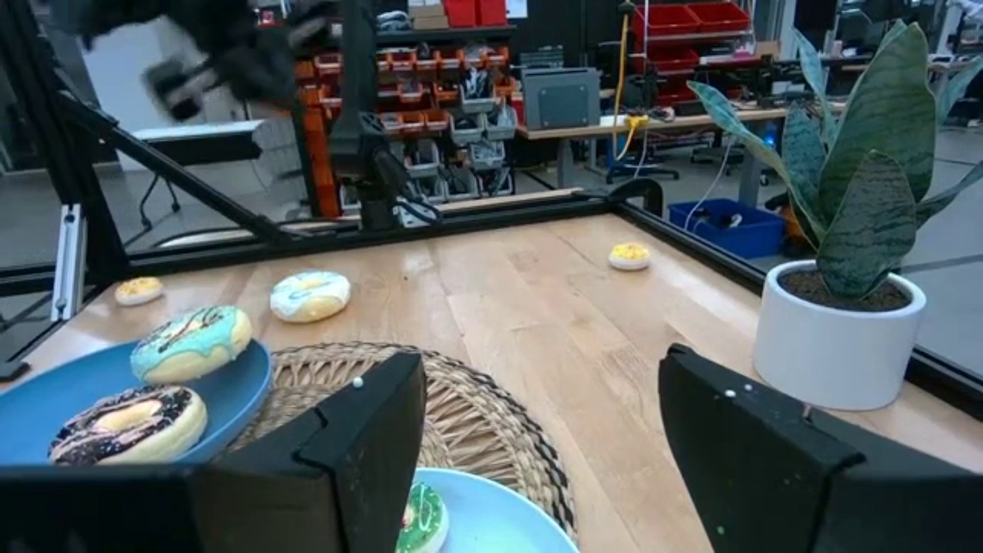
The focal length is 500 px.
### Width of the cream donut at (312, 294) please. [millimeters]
roughly 80 mm

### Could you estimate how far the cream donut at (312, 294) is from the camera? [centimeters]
51.6 cm.

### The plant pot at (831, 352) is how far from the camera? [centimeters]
Maybe 32.8 cm.

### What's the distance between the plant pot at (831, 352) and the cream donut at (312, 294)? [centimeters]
That's roughly 45.5 cm.

